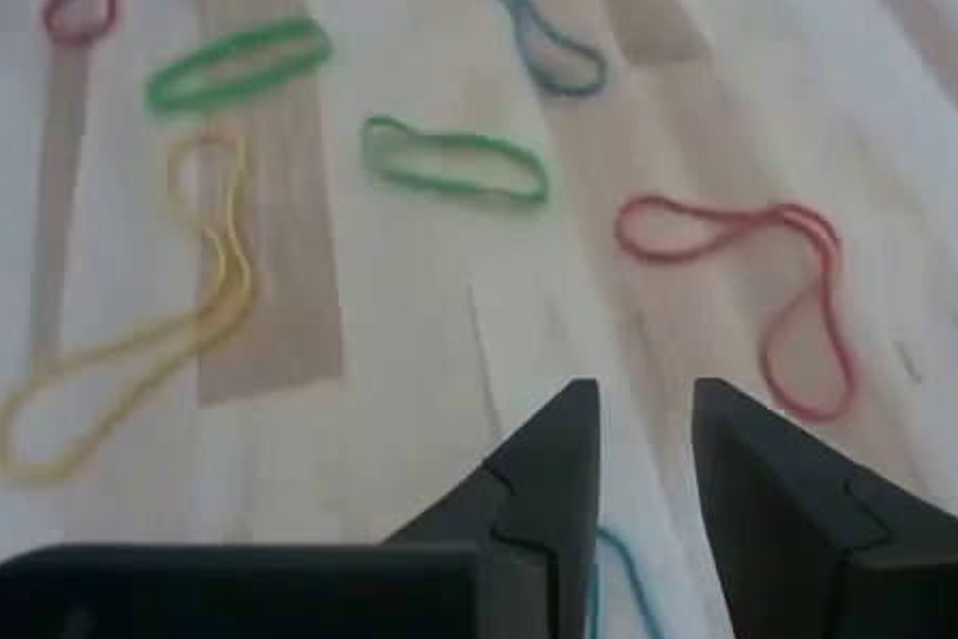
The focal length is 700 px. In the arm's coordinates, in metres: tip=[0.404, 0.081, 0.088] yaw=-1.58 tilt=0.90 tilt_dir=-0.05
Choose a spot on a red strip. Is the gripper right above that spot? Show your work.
Red strip: pixel (785, 215)
Where the gripper would land: (597, 539)
Offset right in the picture: about 0.073 m
Offset up in the picture: about 0.120 m
Picture right, in the arm's axes = (cos(yaw), sin(yaw)) = (cos(-1.58), sin(-1.58)) = (-0.009, -1.000)
Picture up, in the arm's axes = (-sin(yaw), cos(yaw)) = (1.000, -0.009)
Move = offset right * picture right + offset up * picture up = 0.073 * (-0.009, -1.000) + 0.120 * (1.000, -0.009) = (0.119, -0.074) m
Goal = tip + move = (0.404, 0.081) + (0.119, -0.074) = (0.523, 0.007) m
Length of the move = sqrt(0.119^2 + (-0.074)^2) = 0.140 m
Lined up (within 0.02 m)? 0.140 >= 0.02, so no
